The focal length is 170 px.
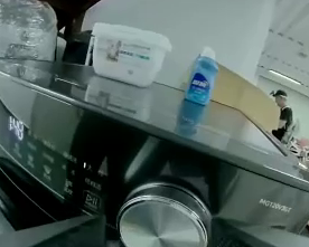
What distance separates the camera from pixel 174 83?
60.80 inches

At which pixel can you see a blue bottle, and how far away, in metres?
(201,87), 0.333 metres

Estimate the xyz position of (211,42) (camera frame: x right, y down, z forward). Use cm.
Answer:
(50.4, -71.9, 138.4)

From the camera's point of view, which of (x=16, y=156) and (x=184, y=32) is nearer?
(x=16, y=156)

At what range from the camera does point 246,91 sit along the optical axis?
85.6cm

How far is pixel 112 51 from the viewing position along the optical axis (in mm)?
329

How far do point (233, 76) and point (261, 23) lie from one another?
0.955 m

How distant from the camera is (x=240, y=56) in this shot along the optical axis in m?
1.359

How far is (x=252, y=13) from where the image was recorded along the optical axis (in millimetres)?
1235

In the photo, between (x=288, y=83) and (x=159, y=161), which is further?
(x=288, y=83)

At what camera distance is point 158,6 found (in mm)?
1425

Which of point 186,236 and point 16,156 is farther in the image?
point 16,156

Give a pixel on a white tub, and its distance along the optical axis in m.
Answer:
(129, 54), 0.321 m

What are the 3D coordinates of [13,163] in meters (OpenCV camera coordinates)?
(-0.169, 0.045, 0.165)

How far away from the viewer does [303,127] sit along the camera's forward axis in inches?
191.70

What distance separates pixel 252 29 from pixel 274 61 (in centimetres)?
442.0

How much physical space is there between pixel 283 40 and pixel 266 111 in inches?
149.75

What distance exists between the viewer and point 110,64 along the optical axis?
0.337 m

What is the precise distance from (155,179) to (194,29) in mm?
1594
